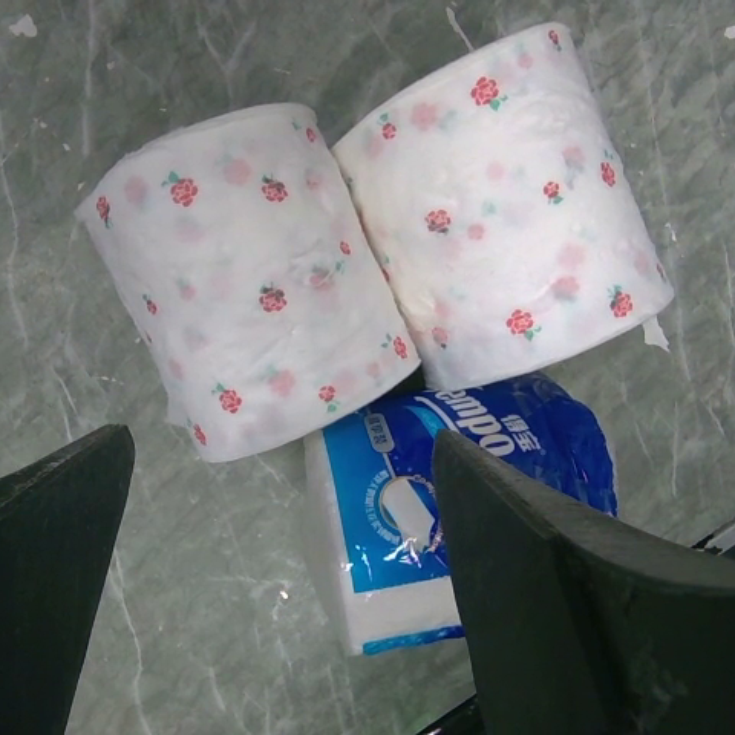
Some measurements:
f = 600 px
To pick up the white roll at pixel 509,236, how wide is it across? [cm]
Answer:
About 9.7 cm
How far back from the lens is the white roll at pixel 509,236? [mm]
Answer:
About 216 mm
